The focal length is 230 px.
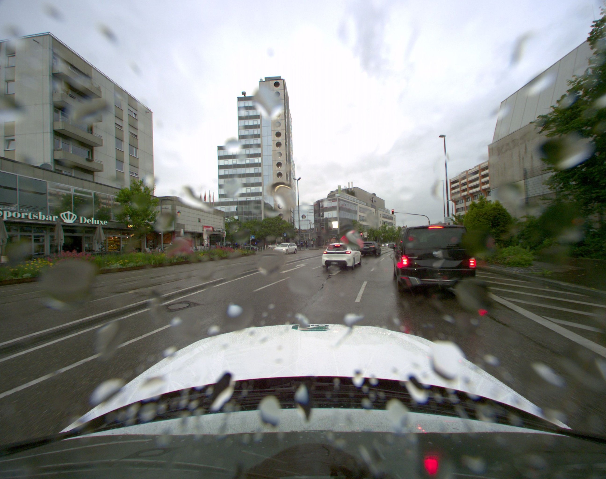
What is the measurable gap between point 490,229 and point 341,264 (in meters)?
8.13

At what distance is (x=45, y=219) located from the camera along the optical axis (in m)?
18.3

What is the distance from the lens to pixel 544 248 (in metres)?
15.0

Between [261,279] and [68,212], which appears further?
[68,212]

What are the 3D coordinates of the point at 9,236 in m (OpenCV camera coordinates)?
(-18.61, -0.13, 14.15)

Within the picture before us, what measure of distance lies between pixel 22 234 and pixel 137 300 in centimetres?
2103

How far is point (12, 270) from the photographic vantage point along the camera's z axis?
31.4 ft

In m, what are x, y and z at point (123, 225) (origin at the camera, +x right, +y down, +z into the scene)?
(-20.59, -1.37, 25.46)

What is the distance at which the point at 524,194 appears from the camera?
798 inches

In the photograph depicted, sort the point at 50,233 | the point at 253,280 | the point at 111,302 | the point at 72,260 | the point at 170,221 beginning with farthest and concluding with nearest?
the point at 170,221, the point at 50,233, the point at 72,260, the point at 253,280, the point at 111,302

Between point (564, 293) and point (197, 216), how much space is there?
127 feet

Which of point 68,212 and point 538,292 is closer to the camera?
point 538,292

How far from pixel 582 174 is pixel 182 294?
1965 cm

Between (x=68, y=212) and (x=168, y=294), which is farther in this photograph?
(x=68, y=212)

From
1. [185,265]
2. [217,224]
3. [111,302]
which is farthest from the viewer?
[217,224]

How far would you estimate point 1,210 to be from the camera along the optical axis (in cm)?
1574

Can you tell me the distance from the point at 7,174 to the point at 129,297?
20.7 m

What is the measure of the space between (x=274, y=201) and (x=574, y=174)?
7038 cm

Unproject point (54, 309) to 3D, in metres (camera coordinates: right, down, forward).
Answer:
(-6.10, 1.70, 5.48)

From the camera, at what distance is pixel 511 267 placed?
9587mm

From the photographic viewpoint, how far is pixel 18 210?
17.4 m

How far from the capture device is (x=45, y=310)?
5.42 m

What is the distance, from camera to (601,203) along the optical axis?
37.7 feet
